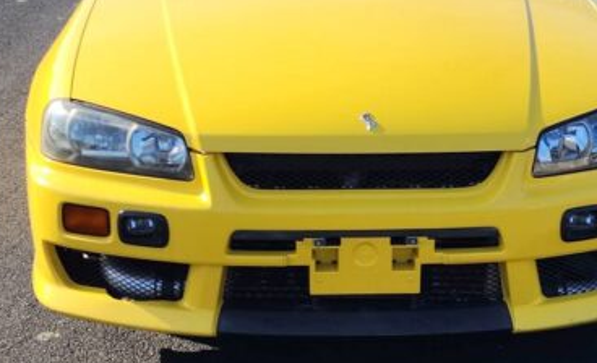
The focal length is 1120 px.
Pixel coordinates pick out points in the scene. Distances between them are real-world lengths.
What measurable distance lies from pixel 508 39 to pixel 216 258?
43.8 inches

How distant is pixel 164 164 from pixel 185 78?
287mm

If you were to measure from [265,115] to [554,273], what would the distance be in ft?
2.87

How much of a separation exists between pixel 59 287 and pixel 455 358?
3.76 ft

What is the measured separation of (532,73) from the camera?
307cm

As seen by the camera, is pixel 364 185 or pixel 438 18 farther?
pixel 438 18

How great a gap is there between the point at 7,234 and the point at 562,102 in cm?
232

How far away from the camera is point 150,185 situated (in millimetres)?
2896

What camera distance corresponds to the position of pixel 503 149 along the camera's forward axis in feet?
9.35

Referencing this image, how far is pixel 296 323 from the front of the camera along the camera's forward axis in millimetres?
2869

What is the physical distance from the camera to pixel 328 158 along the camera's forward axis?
2837 mm

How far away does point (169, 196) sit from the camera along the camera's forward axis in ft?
9.39

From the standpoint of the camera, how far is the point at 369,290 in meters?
2.84

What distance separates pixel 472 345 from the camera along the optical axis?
3.34 meters

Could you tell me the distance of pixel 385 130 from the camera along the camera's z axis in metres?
2.83

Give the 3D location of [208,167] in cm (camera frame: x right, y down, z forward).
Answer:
(-23, -4, 286)

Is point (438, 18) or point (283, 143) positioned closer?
point (283, 143)

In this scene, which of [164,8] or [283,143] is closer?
[283,143]

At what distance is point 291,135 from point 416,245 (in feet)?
1.38

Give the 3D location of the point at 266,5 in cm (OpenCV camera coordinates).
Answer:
(-10, -56, 356)

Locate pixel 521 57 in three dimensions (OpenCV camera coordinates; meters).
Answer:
(0.64, -0.36, 3.16)
